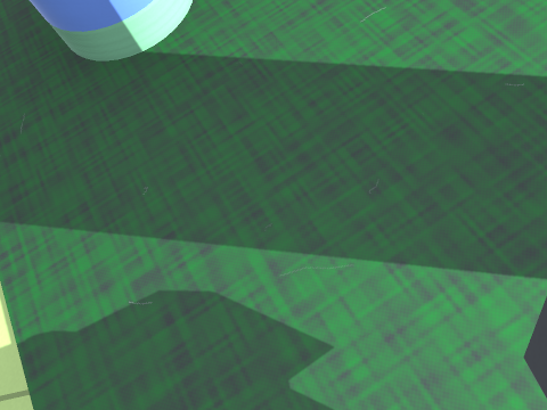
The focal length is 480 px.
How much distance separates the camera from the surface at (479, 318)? 4.4 inches
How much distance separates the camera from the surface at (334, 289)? 4.9 inches
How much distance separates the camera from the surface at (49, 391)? 5.2 inches
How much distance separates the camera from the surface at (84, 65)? 7.4 inches
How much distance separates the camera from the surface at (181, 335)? 5.1 inches
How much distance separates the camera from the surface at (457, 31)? 6.0 inches
